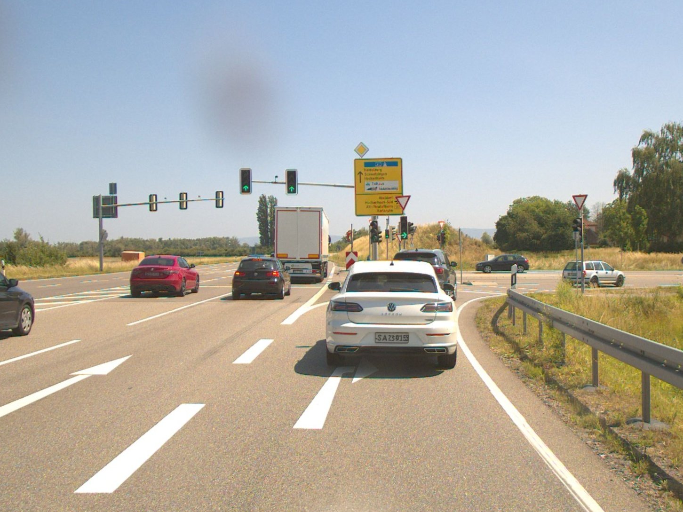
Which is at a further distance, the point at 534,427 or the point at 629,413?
the point at 629,413

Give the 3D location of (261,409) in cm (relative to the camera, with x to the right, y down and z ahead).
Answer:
(-79, 145, 756)

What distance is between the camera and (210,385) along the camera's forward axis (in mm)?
8995

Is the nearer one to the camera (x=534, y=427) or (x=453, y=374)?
(x=534, y=427)

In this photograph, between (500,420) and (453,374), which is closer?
(500,420)

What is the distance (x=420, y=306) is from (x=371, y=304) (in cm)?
62

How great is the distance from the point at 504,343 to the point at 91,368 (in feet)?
22.7

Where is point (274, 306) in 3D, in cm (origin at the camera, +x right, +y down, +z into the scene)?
(-197, 143, 2260)

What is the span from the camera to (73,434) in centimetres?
671

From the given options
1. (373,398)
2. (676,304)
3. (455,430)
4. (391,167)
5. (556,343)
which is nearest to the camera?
(455,430)

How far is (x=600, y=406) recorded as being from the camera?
8041 millimetres

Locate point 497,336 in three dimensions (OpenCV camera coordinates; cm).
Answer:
(301, 147, 1449)

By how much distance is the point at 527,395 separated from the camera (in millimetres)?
8362

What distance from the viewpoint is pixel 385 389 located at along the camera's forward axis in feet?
29.0

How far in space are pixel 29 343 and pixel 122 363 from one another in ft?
11.2

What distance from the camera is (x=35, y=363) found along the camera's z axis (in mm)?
11140

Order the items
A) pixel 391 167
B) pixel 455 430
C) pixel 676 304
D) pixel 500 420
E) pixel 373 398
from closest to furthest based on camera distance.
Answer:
1. pixel 455 430
2. pixel 500 420
3. pixel 373 398
4. pixel 676 304
5. pixel 391 167

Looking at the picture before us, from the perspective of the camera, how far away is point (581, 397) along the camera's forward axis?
27.5 feet

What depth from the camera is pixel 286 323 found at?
17.1m

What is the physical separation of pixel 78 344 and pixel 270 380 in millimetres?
5421

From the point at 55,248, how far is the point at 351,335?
54894 millimetres

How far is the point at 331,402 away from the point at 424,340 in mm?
1908

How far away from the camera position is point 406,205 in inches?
1538
